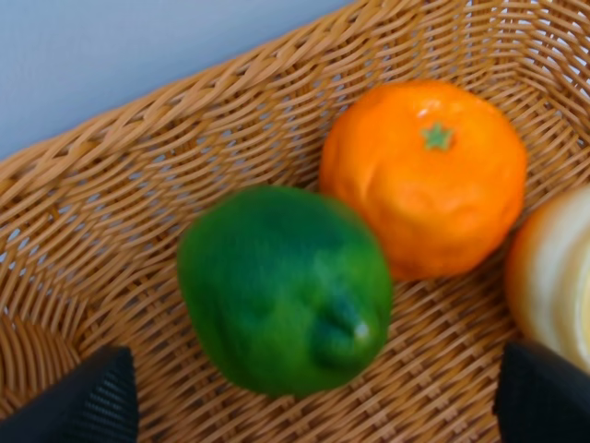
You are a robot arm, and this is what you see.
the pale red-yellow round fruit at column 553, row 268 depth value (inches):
6.7
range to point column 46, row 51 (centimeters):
18.8
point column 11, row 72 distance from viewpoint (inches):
7.4
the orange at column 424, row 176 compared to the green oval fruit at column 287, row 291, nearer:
green oval fruit
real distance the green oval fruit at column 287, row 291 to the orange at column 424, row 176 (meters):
0.061
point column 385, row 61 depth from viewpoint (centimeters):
22.3
